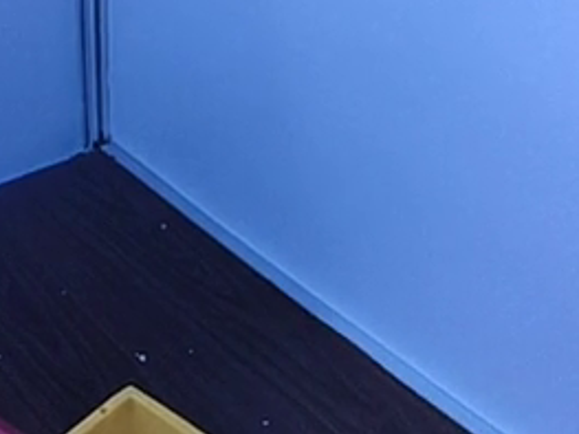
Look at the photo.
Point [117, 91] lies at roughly 0.986m from the camera.
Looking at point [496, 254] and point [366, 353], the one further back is point [366, 353].
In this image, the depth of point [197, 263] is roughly 0.824m.
